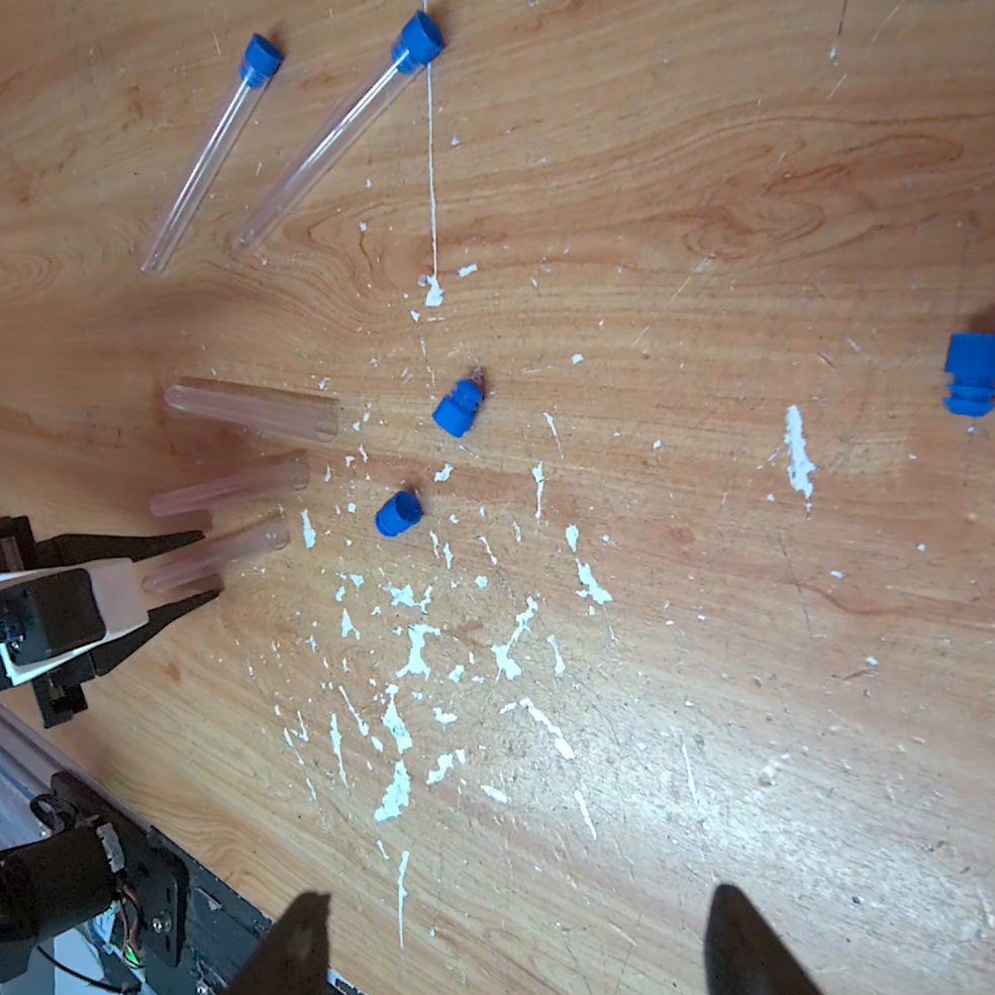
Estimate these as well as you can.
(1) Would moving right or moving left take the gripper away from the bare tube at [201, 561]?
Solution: Right.
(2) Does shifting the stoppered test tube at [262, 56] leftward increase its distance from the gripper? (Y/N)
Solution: Y.
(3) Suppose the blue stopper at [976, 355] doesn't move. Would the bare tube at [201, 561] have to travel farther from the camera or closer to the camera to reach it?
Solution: Closer.
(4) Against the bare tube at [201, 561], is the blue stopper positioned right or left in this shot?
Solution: Right.
